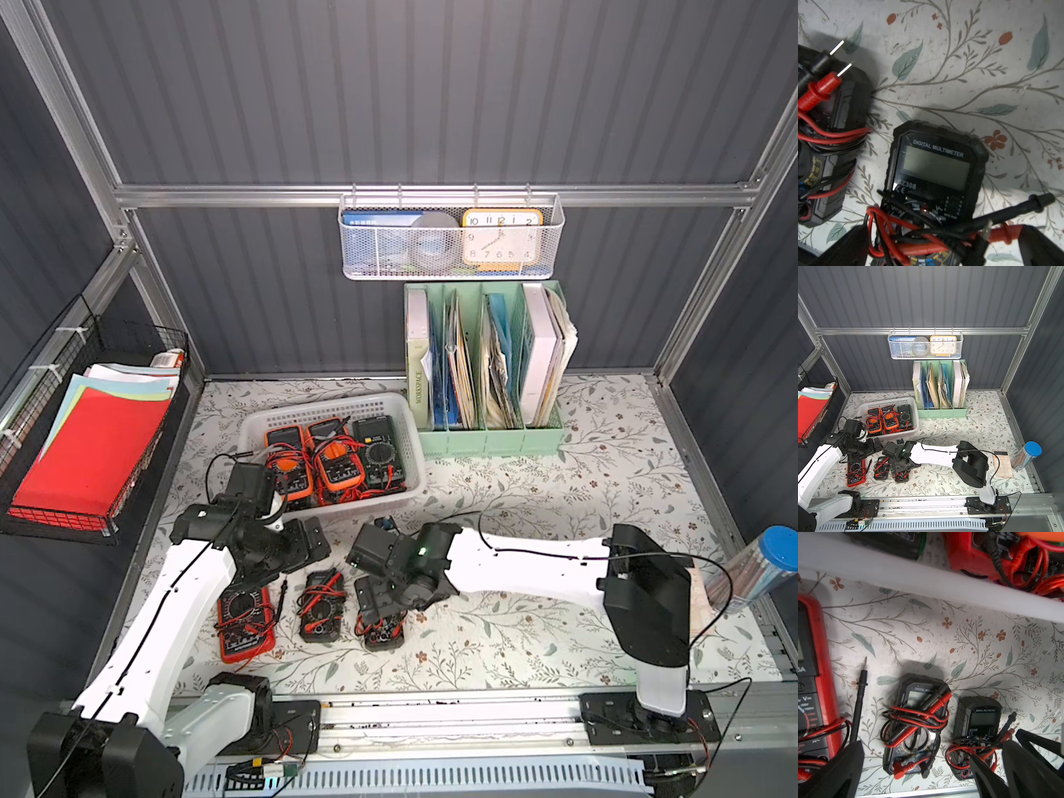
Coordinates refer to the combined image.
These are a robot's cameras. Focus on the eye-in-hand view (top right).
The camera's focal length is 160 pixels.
- fingertip offset to the small black multimeter at (936,170) (m; use signs: + is left and up and forward): (+0.01, +0.02, +0.03)
- required lateral move for the black probe at (1034,201): right
